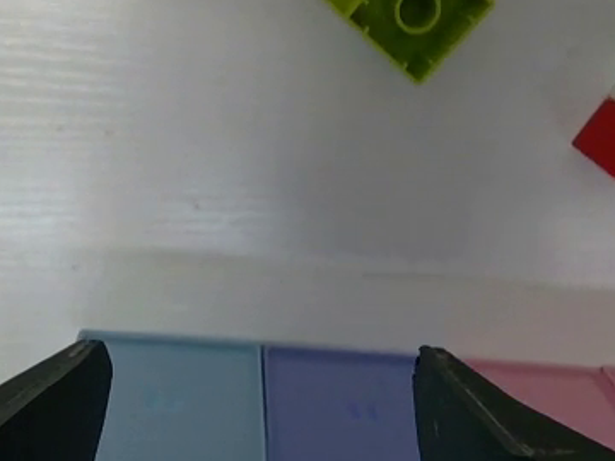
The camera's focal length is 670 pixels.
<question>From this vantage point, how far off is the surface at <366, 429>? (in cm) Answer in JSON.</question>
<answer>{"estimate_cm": 23.9}</answer>
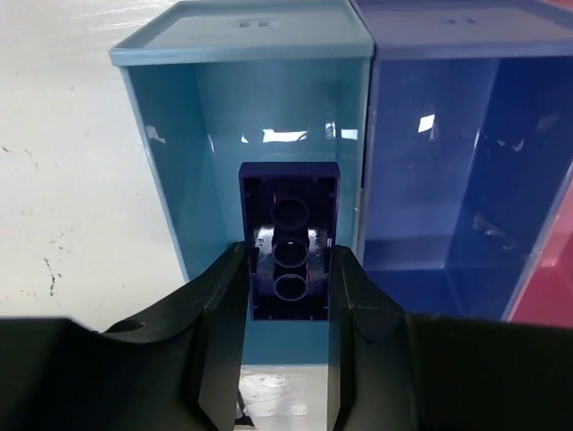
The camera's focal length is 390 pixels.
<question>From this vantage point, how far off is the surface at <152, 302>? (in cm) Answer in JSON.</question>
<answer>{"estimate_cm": 29.5}</answer>
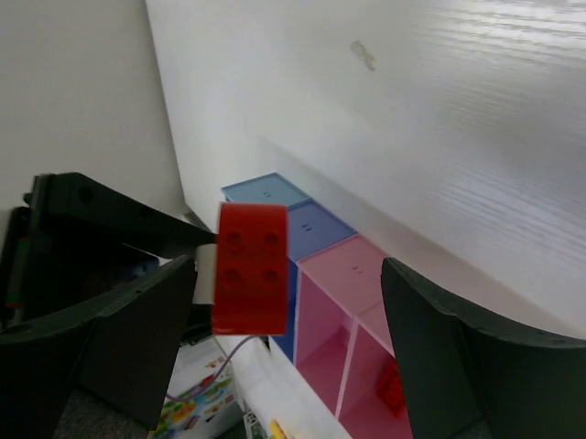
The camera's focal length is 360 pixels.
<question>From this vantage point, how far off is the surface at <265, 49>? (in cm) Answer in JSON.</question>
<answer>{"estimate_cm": 38.2}</answer>
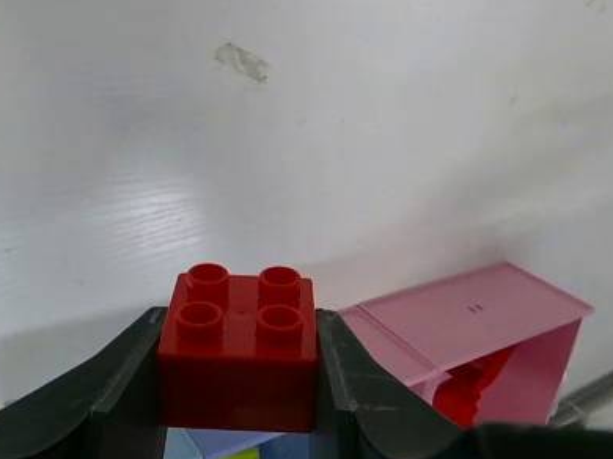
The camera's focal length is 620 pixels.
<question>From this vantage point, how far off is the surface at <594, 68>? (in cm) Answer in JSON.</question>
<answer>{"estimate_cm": 45.0}</answer>
